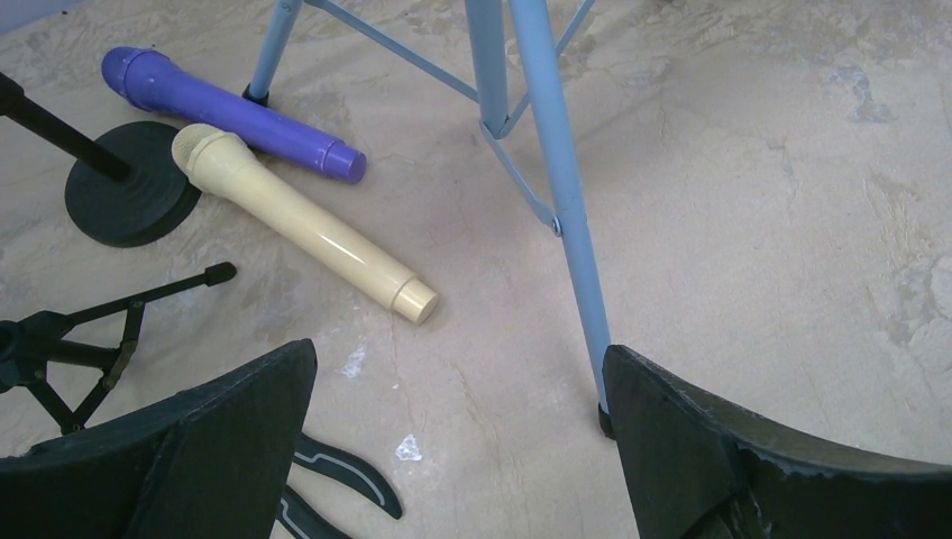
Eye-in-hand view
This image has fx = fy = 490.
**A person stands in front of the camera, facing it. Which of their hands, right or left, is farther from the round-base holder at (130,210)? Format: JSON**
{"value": "left"}

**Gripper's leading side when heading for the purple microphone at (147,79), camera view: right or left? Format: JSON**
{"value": "left"}

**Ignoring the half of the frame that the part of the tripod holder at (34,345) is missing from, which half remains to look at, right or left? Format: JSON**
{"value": "left"}

